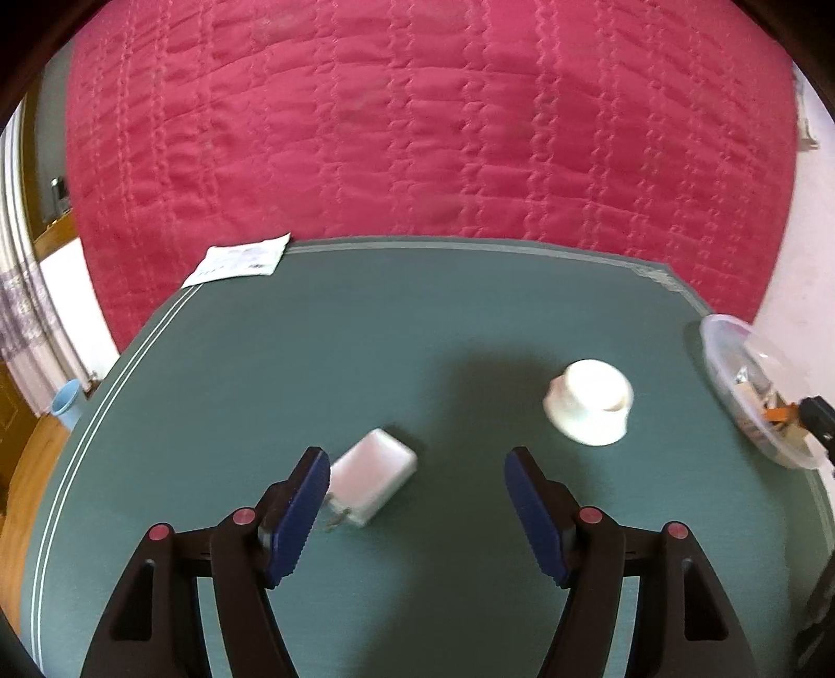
Which of the two gets the smaller horizontal pixel coordinate, the paper slip located at x=240, y=258 or the white round cap located at x=590, y=404? the paper slip
Which way would a fan aimed from the white round cap located at x=590, y=404 at the white plug adapter located at x=373, y=475 push the air, right or left as seen by the camera? left
If the paper slip located at x=240, y=258 and the white plug adapter located at x=373, y=475 swapped places, would the paper slip located at x=240, y=258 look bigger to the camera afterward? yes
With x set to the white plug adapter located at x=373, y=475's center column, would img[:, x:] contain the paper slip located at x=240, y=258's center? no
If this photo were converted to a disparity image with closer points shown lighter, which would be lighter, the white plug adapter located at x=373, y=475 or the paper slip located at x=240, y=258? the white plug adapter
